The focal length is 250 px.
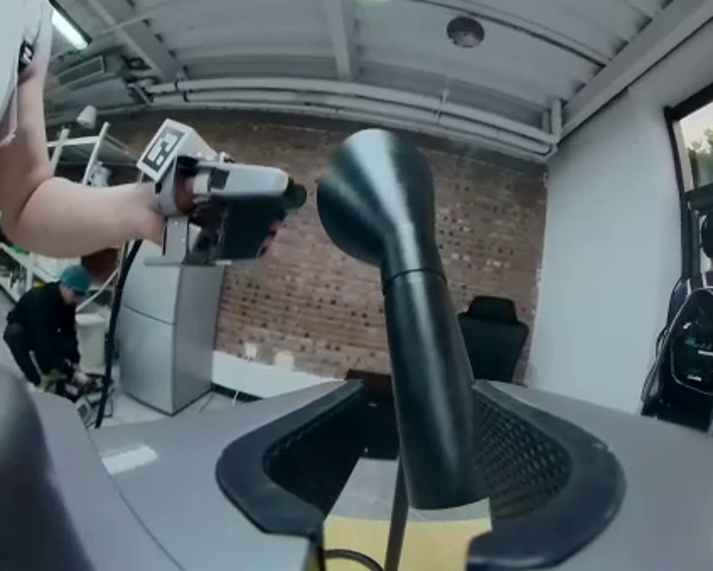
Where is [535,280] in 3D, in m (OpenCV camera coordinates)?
(1.502, -0.017, 1.815)

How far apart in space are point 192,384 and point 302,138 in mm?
2222

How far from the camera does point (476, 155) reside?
6.154 ft

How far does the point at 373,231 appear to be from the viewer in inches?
7.59

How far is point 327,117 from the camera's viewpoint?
2036mm

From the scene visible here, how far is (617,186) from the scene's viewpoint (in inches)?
38.27

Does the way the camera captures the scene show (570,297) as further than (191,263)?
Yes

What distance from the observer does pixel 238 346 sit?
2172 mm

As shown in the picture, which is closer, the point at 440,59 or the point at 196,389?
the point at 440,59

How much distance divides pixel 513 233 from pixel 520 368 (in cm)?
118.1

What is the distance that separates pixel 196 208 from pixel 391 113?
1952 mm

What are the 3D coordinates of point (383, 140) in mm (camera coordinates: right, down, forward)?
(23, -148, 236)

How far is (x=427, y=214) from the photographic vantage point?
0.194m

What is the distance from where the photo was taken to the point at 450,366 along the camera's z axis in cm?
12.4

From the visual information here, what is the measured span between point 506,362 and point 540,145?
1726 millimetres

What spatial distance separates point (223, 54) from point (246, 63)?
24.4 cm

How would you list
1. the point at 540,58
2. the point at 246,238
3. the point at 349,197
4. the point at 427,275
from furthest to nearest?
the point at 540,58
the point at 246,238
the point at 349,197
the point at 427,275

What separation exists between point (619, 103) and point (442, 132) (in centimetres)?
140.1

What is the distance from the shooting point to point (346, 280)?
2036mm

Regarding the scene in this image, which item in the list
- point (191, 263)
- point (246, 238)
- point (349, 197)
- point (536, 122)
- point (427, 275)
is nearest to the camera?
point (427, 275)

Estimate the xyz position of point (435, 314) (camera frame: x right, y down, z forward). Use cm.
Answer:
(4.5, 1.7, 14.0)

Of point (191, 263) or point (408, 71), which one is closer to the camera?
point (191, 263)

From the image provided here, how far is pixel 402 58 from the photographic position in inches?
59.32
